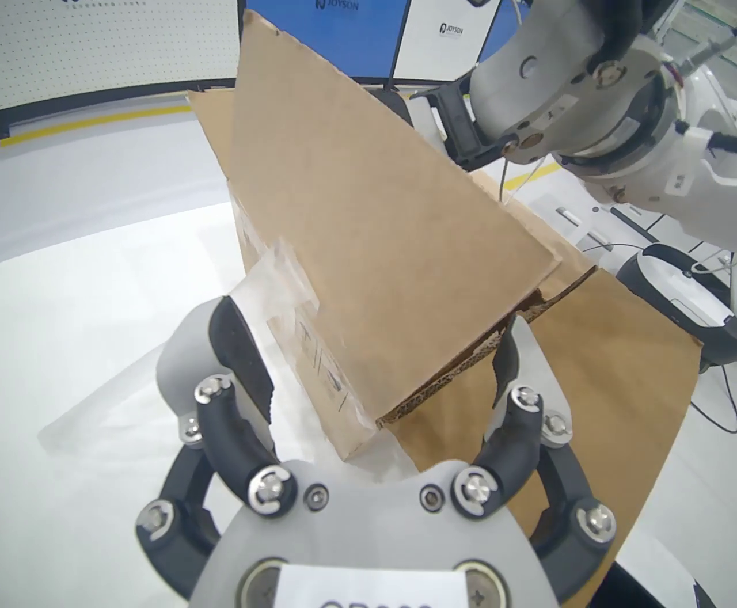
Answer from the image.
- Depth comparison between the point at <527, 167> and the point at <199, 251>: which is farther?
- Looks like the point at <527, 167>.
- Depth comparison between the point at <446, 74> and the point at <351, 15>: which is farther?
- Looks like the point at <446, 74>.
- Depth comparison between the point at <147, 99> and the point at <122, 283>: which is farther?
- Looks like the point at <147, 99>.
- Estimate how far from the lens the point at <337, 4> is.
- Around 6.2ft.
